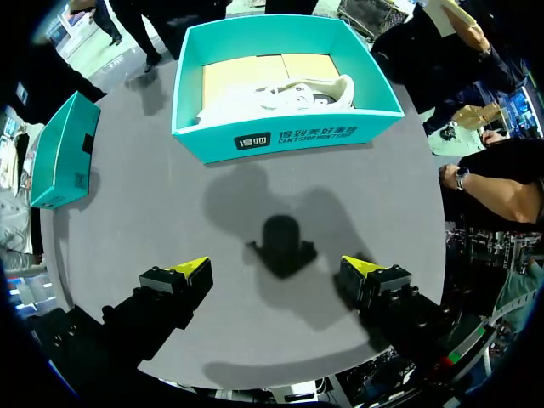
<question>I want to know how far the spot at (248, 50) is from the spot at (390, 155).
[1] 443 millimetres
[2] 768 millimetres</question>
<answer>[1] 443 millimetres</answer>
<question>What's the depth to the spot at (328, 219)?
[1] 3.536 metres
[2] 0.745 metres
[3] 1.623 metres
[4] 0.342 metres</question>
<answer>[4] 0.342 metres</answer>
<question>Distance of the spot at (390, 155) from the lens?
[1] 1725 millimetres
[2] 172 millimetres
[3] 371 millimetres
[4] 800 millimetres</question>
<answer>[3] 371 millimetres</answer>
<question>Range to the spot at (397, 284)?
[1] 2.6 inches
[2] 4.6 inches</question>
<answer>[1] 2.6 inches</answer>
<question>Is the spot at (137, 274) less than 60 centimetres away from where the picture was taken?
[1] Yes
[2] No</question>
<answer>[1] Yes</answer>
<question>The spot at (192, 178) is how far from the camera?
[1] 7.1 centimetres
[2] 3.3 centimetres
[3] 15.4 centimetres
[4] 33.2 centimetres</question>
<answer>[4] 33.2 centimetres</answer>
